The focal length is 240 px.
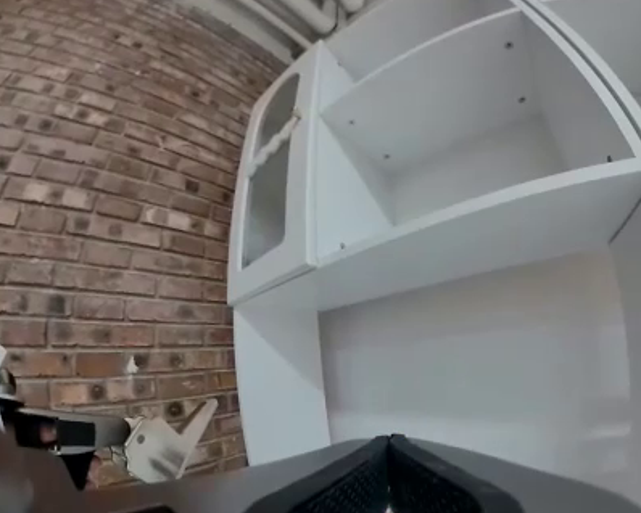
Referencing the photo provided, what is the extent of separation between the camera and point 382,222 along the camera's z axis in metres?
0.511

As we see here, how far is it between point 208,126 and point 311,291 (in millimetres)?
680

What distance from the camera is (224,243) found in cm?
72.0

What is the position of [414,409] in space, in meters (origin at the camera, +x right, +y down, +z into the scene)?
(0.214, 0.369, 0.479)

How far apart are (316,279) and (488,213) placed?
0.874ft

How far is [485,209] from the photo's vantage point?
0.194 m

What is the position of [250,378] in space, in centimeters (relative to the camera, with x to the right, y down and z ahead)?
(-16.4, 25.5, 49.8)

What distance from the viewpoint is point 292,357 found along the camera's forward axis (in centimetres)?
58.1

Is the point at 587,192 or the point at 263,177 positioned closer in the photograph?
the point at 587,192

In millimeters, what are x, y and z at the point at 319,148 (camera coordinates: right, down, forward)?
(-7, -191, 440)

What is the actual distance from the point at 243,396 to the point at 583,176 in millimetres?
633

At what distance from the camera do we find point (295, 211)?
1.295 feet

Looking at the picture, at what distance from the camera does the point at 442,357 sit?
0.468 metres

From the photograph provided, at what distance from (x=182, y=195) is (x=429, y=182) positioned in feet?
2.067

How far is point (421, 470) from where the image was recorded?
5.9cm

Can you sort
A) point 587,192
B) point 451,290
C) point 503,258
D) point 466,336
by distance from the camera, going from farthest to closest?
point 451,290
point 466,336
point 503,258
point 587,192

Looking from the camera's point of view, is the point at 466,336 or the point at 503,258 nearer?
the point at 503,258

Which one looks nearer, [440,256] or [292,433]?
[440,256]

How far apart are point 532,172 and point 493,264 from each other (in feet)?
0.694

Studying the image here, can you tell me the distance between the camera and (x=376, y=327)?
630 mm

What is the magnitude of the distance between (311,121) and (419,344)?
1.734 ft

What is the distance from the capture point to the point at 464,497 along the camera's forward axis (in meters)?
0.038

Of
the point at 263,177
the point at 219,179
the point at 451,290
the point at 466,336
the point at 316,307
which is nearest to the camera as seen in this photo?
the point at 466,336
